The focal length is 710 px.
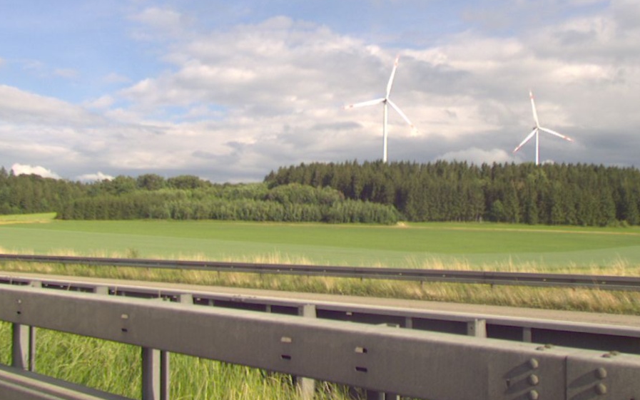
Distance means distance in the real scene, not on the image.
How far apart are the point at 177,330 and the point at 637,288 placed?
9.50m

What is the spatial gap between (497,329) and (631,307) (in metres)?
4.34

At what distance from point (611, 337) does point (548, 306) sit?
479cm

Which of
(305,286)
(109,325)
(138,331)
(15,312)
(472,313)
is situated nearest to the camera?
(138,331)

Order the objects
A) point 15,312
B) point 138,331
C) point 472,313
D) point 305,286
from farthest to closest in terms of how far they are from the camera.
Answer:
point 305,286 → point 15,312 → point 472,313 → point 138,331

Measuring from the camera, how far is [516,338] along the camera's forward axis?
11016mm

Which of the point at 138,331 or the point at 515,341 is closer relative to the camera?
the point at 515,341

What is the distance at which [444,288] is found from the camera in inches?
702

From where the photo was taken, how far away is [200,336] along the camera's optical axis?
1151cm

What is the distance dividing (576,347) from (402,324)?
343 centimetres

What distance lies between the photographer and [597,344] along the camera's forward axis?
10302 millimetres

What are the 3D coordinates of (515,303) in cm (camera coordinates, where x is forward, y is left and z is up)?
(1626, -447, -229)

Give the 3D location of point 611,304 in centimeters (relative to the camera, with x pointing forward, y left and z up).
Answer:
(1497, -613, -213)

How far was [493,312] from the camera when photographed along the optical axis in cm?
1466

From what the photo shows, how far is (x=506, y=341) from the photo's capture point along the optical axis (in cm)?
1065

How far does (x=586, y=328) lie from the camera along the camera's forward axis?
12.2 meters

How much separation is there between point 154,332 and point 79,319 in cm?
298

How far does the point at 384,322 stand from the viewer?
516 inches

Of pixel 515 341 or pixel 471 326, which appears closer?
pixel 515 341

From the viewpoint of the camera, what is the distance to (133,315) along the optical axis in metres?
6.08

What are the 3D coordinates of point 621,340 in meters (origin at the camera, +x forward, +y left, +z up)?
(10.67, -4.52, -2.05)

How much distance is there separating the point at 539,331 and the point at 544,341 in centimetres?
115

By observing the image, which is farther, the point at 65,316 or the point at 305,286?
the point at 305,286
